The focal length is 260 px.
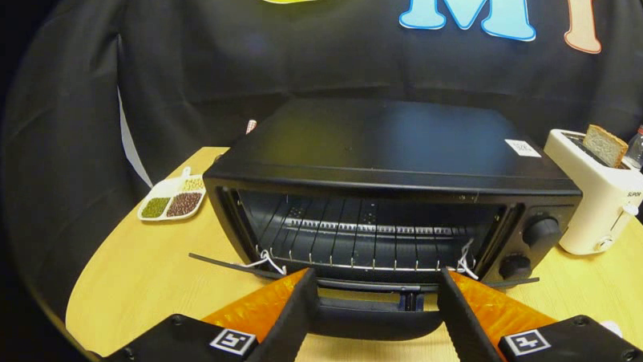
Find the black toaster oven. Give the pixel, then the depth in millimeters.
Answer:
(386,149), 230 millimeters

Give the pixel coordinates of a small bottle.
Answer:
(636,148)

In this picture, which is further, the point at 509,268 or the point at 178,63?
the point at 178,63

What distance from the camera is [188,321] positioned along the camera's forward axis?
0.261 feet

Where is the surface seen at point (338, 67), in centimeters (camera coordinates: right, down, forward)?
(3.0, -32.3, 60.4)

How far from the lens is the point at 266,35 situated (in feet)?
1.915

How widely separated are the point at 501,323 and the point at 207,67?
0.834 m

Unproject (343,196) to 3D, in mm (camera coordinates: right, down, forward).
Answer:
(16, 13, 196)

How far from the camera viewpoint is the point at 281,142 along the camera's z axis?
0.263m

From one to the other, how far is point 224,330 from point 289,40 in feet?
2.269

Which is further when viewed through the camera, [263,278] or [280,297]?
[263,278]

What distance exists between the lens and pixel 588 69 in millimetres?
392

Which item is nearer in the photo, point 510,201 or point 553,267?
point 510,201

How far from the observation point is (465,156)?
0.682ft

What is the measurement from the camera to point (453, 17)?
1.516 feet

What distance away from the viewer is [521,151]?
0.207 metres

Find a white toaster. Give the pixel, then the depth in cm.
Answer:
(602,205), 20.1 cm

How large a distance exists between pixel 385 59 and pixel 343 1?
0.213 m

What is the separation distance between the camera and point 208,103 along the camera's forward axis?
2.338 feet

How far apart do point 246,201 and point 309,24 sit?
0.556 meters

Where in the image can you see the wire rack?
[361,237]
